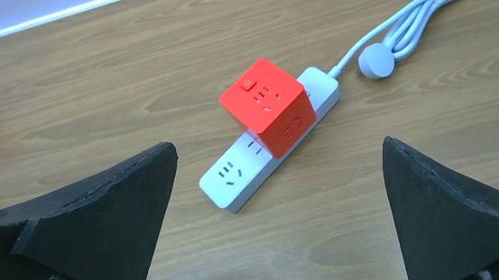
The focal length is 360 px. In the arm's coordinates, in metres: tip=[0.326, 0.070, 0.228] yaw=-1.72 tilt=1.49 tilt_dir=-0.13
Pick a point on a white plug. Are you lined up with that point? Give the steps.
White plug: pixel (245, 166)
Spot straight below the gripper: (346, 253)
Gap right in the picture ≈ -0.086 m
Gap up in the picture ≈ 0.080 m
Picture right, in the arm's axes = (cos(yaw), sin(yaw)) = (cos(-1.72), sin(-1.72)) = (-0.149, -0.989)
Picture up, in the arm's axes = (-sin(yaw), cos(yaw)) = (0.989, -0.149)
Move = gap right × picture right + gap up × picture up = -0.086 × (-0.149, -0.989) + 0.080 × (0.989, -0.149) = (0.092, 0.073) m
Target = tip + move = (0.326, 0.070) + (0.092, 0.073) = (0.418, 0.143) m
Length of the move = √(0.092² + 0.073²) = 0.117 m
Lined up (within 0.02 m)? 0.117 ≥ 0.02, so no
